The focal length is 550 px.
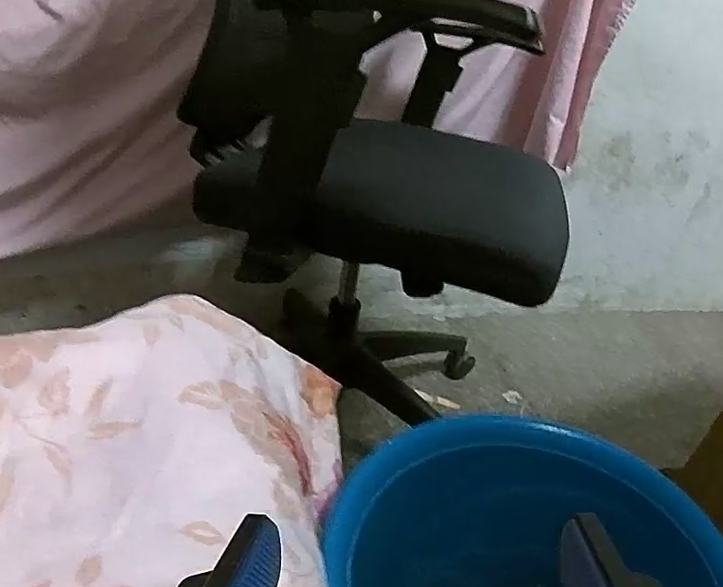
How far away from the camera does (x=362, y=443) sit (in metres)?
0.857

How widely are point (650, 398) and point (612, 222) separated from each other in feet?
1.593

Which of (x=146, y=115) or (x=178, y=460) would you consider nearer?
(x=178, y=460)

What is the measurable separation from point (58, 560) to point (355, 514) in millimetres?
154

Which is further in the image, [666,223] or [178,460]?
[666,223]

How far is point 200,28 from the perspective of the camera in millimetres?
798

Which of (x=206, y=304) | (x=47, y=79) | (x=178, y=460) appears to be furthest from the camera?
(x=47, y=79)

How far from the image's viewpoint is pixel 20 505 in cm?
17.8

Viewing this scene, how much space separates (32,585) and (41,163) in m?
0.857

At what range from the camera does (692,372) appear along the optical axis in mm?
1360

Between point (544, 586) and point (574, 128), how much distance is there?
35.99 inches

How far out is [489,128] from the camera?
1.085 meters

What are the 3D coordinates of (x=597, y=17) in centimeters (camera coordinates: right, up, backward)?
(44.0, 56.6, -90.1)

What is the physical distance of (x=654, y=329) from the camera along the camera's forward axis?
4.955 feet

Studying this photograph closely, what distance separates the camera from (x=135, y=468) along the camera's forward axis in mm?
197

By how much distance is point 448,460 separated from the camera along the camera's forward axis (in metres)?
0.333

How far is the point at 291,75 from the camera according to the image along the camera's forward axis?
0.427 meters

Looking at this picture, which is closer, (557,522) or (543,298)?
(557,522)

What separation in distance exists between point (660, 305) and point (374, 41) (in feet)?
5.138

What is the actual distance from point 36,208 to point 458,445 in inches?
33.77

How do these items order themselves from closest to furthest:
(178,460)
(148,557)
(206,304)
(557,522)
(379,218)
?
(148,557), (178,460), (206,304), (557,522), (379,218)

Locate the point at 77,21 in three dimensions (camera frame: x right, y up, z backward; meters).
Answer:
(-0.464, 0.459, -0.717)

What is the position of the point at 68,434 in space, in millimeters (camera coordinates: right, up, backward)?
(-129, -56, -207)
